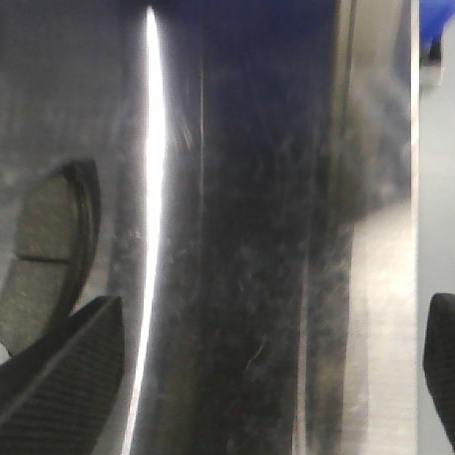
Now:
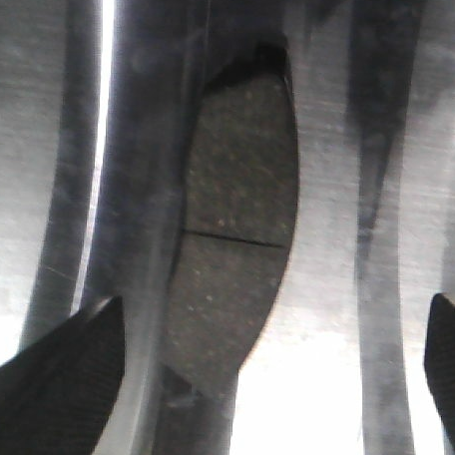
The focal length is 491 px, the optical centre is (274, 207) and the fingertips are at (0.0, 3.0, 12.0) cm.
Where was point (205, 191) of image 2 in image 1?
[25, 233]
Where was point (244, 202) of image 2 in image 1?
[46, 237]
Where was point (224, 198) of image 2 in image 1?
[35, 236]
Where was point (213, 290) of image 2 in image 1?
[25, 290]
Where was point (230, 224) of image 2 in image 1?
[37, 249]
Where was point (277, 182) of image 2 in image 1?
[63, 225]
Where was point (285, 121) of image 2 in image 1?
[67, 195]
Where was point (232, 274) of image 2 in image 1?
[37, 279]
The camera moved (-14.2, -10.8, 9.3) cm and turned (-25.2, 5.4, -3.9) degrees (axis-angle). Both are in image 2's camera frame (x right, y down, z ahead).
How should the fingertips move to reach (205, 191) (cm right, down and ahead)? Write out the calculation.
Same point in image 1: (25, 233)
Lens distortion: small
With the camera's turn undone = (25, 233) rotated by (25.2, -5.4, 3.9) degrees = (-56, -21)
Disparity in x = -56 − 205 = -261 px
Pixels from centre = -56 − 274 = -330 px
Depth = (focal length × move right − pixels from centre × move ahead) ÷ disparity = (491 × (-14.2) − (-330) × 9.3) ÷ (-261) = (-6972.2 − (-3069)) ÷ (-261) = -3903.2 ÷ (-261) = 15.0 cm
Right of the camera = (x − centre x) × depth ÷ focal length = (205 − 274) × 15.0 ÷ 491 = -2.1 cm
Down from the camera = (y − centre y) × depth ÷ focal length = (191 − 207) × 15.0 ÷ 491 = -0.5 cm
From the fingertips = (right, down, depth) − fingertips = (-2.1, -0.5, 15.0) − (0.0, 3.0, 12.0) = (-2.1, -3.5, 3.0) cm
Between the fingers? no
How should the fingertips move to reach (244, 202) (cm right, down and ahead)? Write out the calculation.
Same point in image 1: (46, 237)
Lens distortion: small
With the camera's turn undone = (46, 237) rotated by (25.2, -5.4, 3.9) degrees = (-30, -13)
Disparity in x = -30 − 244 = -274 px
Pixels from centre = -30 − 274 = -304 px
Depth = (focal length × move right − pixels from centre × move ahead) ÷ disparity = (491 × (-14.2) − (-304) × 9.3) ÷ (-274) = (-6972.2 − (-2827.2)) ÷ (-274) = -4145 ÷ (-274) = 15.1 cm
Right of the camera = (x − centre x) × depth ÷ focal length = (244 − 274) × 15.1 ÷ 491 = -0.9 cm
Down from the camera = (y − centre y) × depth ÷ focal length = (202 − 207) × 15.1 ÷ 491 = -0.2 cm
From the fingertips = (right, down, depth) − fingertips = (-0.9, -0.2, 15.1) − (0.0, 3.0, 12.0) = (-0.9, -3.2, 3.1) cm
Between the fingers? no
